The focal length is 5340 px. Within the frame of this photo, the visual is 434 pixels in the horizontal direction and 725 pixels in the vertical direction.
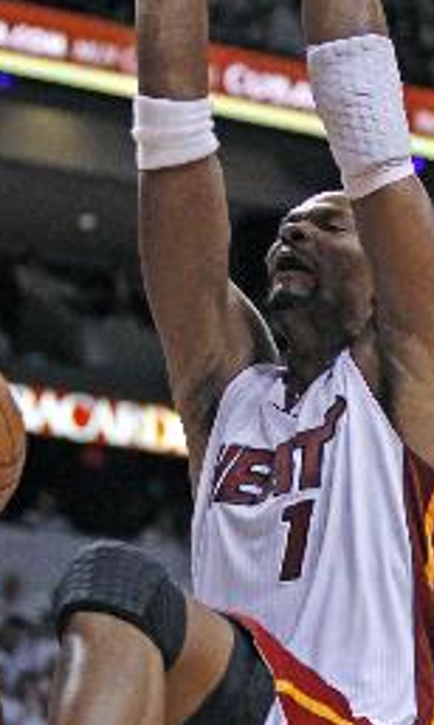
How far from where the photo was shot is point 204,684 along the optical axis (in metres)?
8.30

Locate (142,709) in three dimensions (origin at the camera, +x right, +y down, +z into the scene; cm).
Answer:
(-11, 51, 789)

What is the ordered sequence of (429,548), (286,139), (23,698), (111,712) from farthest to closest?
(286,139)
(23,698)
(429,548)
(111,712)

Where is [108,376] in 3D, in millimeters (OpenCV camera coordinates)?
(-819, 106, 40308)

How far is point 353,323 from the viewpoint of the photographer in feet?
32.2

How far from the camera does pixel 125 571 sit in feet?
26.3

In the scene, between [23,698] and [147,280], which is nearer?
[147,280]

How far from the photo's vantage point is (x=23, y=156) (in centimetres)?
3593

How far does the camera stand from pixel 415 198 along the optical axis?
9406 mm

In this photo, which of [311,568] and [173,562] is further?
[173,562]

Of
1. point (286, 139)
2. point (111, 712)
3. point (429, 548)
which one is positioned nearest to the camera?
point (111, 712)

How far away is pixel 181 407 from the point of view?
10056 mm

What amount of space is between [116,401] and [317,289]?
30393 millimetres

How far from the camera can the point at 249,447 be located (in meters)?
9.61

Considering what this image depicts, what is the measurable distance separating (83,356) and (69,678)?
3238 centimetres

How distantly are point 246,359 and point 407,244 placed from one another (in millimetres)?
864

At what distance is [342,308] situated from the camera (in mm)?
9840

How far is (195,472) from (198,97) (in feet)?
2.52

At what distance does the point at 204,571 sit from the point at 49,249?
3167 centimetres

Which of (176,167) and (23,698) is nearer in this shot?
(176,167)

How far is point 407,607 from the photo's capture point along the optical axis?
916cm

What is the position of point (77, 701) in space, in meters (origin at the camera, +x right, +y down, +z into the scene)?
(-0.20, 0.49, 7.81)

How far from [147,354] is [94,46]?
6734 millimetres
